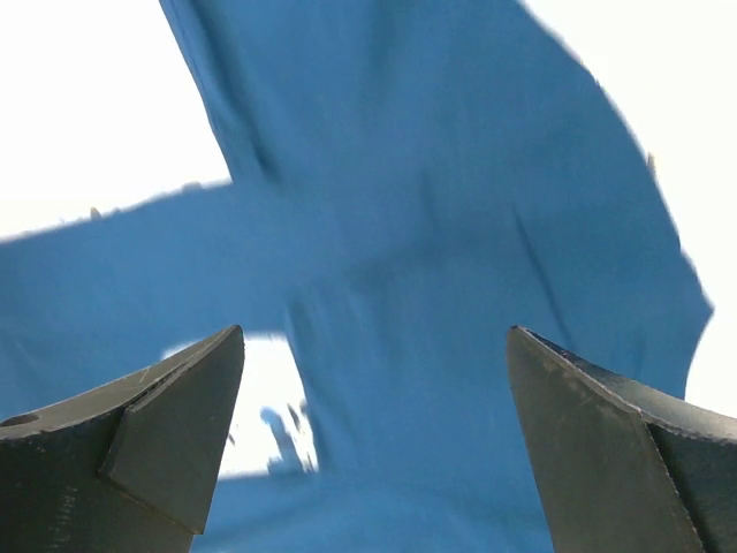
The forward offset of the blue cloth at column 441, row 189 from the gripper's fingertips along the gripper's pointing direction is 12.5 centimetres.
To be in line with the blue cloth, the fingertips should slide 3.8 centimetres right.
